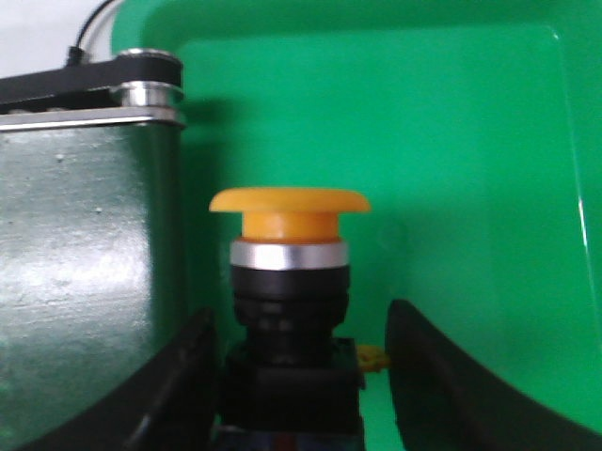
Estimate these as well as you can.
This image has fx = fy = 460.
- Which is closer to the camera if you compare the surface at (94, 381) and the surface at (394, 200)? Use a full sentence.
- Depth-wise, of the surface at (94, 381) and the surface at (394, 200), the nearer is the surface at (94, 381).
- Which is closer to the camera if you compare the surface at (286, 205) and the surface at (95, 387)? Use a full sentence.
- Depth-wise, of the surface at (286, 205) and the surface at (95, 387), the nearer is the surface at (286, 205).
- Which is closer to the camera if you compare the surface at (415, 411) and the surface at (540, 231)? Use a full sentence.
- Depth-wise, of the surface at (415, 411) and the surface at (540, 231), the nearer is the surface at (415, 411).
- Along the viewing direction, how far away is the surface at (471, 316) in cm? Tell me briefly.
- The camera depth at the surface at (471, 316) is 24.4 cm.
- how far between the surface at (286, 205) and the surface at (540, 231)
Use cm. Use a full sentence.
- distance from the surface at (286, 205) to the surface at (540, 231) is roughly 20.5 cm
